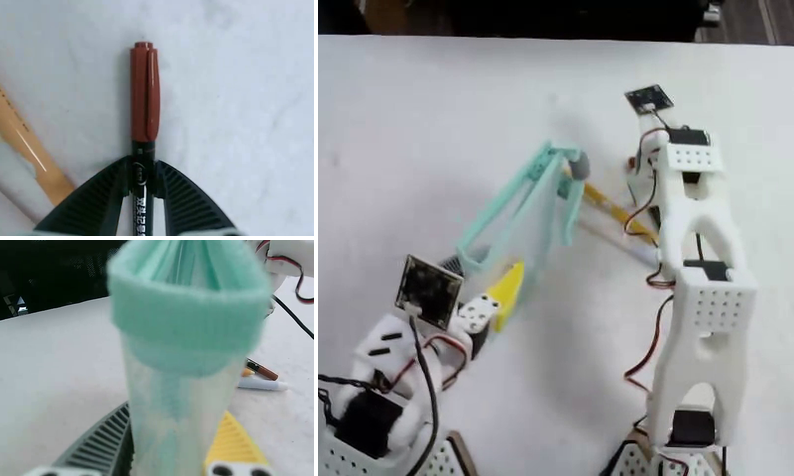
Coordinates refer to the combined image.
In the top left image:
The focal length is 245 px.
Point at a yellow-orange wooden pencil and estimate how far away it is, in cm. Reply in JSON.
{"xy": [21, 137], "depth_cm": 12.0}
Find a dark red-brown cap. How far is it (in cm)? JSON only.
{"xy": [145, 94], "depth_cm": 11.5}
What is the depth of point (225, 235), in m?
0.080
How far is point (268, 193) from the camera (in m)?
0.139
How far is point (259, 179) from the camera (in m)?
0.136
